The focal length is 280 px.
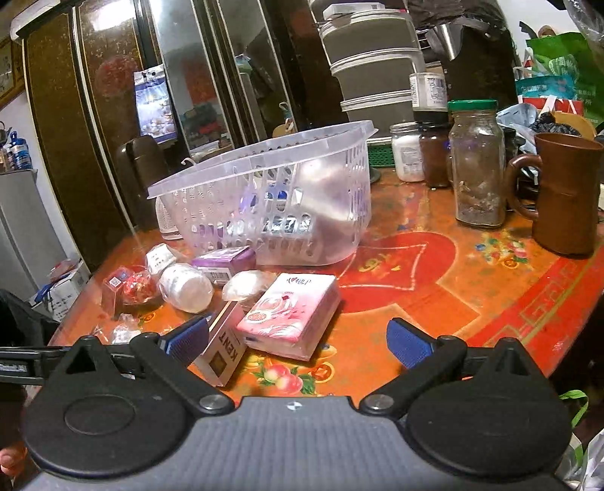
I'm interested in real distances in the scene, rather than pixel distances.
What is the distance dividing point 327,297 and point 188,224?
0.226m

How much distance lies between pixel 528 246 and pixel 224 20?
1440 millimetres

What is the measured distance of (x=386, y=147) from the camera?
1.908ft

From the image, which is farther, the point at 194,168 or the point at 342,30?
the point at 342,30

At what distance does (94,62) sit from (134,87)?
27.5 centimetres

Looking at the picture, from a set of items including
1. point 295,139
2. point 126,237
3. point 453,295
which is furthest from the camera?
point 126,237

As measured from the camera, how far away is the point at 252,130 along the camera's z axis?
47.96 inches

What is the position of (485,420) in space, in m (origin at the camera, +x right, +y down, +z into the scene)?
(0.039, 0.036, 0.042)

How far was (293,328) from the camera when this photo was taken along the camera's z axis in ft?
0.597

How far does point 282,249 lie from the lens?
30.4 centimetres

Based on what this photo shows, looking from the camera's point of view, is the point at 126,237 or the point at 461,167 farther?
the point at 126,237

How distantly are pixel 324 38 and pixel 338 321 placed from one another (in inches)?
25.45

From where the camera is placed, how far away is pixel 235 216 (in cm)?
30.5

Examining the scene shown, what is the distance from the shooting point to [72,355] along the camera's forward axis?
2.51 inches

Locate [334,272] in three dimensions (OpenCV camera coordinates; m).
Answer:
(0.036, 0.020, 0.287)

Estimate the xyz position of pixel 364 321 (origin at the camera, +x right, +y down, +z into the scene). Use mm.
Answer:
(51, 54, 214)

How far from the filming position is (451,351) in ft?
0.255

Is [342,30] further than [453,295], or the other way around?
[342,30]

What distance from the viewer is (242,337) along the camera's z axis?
0.203 meters

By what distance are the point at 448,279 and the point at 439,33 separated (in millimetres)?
426

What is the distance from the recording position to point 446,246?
0.269 m

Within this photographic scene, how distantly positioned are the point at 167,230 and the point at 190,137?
77.6 cm

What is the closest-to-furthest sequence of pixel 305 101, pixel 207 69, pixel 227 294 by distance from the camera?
pixel 227 294, pixel 207 69, pixel 305 101
